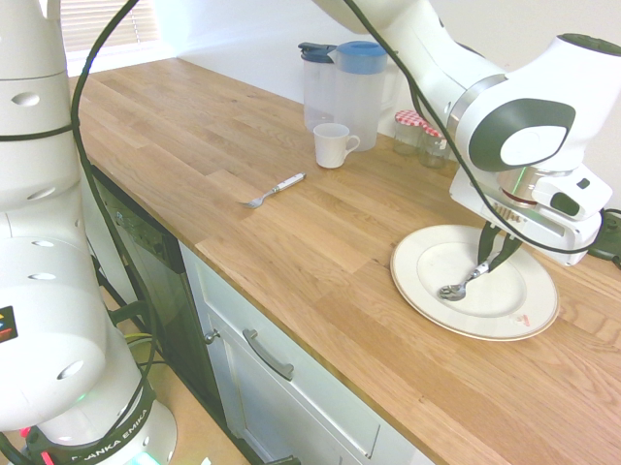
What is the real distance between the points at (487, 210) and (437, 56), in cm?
23.7
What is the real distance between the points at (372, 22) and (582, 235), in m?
0.362
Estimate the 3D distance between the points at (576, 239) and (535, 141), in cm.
16.0
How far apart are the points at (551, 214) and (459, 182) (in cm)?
13.9
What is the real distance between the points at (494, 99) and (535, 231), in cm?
21.9
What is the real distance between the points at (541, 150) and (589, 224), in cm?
13.3
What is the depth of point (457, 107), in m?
0.409
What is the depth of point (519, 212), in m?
0.515
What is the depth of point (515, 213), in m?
0.521
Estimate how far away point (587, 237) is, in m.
0.452
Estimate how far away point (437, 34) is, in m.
0.414
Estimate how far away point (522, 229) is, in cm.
52.2
